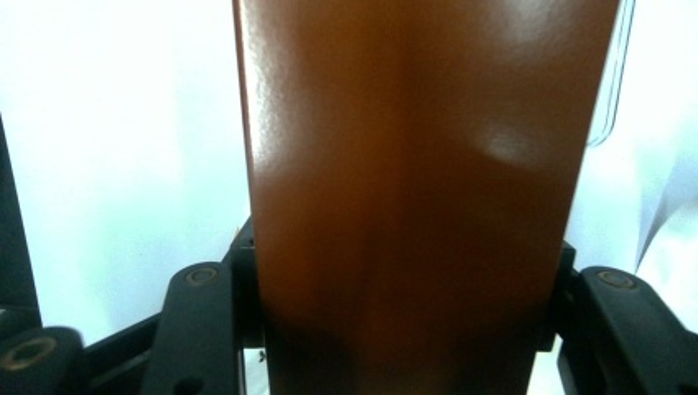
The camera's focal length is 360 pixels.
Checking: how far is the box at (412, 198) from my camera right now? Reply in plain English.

64 millimeters.

